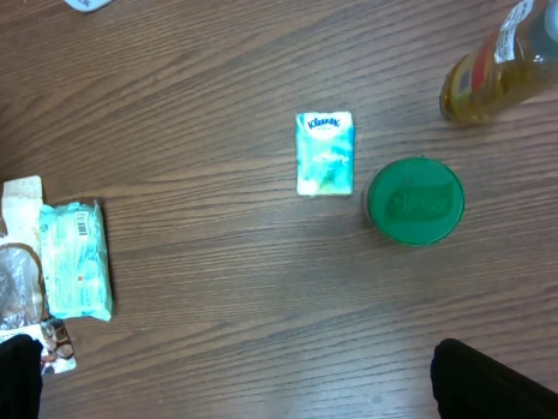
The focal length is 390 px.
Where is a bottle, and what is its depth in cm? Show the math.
Pixel: (528, 53)
Endpoints: (503, 24), (552, 83)
Span in the image = √((552 - 503)² + (83 - 24)²) = 77 px
Actual span ≈ 4.6 cm
Distance = focal length × actual span / span in the image = 390 × 4.6 / 77 = 23.3 cm
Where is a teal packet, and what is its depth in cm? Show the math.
Pixel: (325, 127)
Endpoints: (325, 113), (325, 195)
Span in the image = 195 - 113 = 82 px
Actual span ≈ 7.3 cm
Distance = focal length × actual span / span in the image = 390 × 7.3 / 82 = 34.7 cm
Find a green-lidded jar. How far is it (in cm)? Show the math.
Pixel: (413, 198)
Endpoints: (383, 232), (448, 167)
Span in the image = √((448 - 383)² + (232 - 167)²) = 92 px
Actual span ≈ 6.4 cm
Distance = focal length × actual span / span in the image = 390 × 6.4 / 92 = 27.1 cm
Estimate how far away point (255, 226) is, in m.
0.397
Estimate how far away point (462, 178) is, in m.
0.351
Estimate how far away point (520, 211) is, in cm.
34.3
